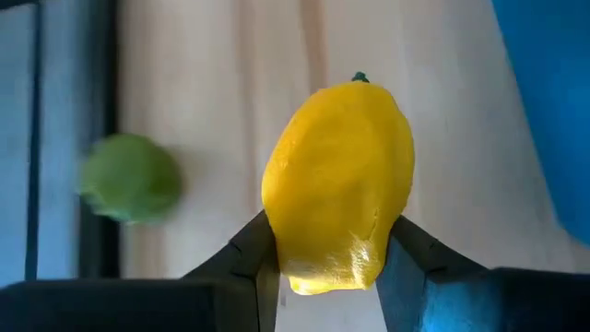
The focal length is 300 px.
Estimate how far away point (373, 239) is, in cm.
8.1
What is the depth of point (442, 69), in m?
0.153
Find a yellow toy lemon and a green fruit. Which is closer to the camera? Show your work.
Yellow toy lemon: pixel (336, 179), depth ≈ 8.0 cm
Green fruit: pixel (132, 181), depth ≈ 15.2 cm
Comparison: 8.0 < 15.2
Answer: yellow toy lemon
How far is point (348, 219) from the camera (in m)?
0.080
